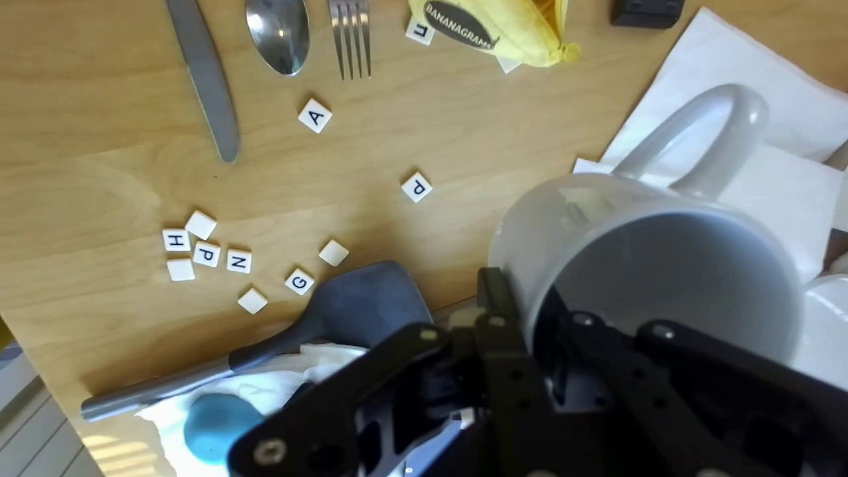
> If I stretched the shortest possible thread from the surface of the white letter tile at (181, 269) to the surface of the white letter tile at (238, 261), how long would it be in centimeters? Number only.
3
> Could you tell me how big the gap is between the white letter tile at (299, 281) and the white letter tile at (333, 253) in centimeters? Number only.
2
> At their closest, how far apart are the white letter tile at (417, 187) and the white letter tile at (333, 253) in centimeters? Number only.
7
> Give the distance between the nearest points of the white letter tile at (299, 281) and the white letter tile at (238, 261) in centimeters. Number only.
3
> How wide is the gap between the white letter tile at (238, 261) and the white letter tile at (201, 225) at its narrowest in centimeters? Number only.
2
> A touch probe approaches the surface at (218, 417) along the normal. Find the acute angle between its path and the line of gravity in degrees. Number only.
45
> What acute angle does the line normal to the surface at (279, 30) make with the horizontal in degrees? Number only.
74
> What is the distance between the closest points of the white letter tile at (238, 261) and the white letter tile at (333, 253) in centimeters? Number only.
6
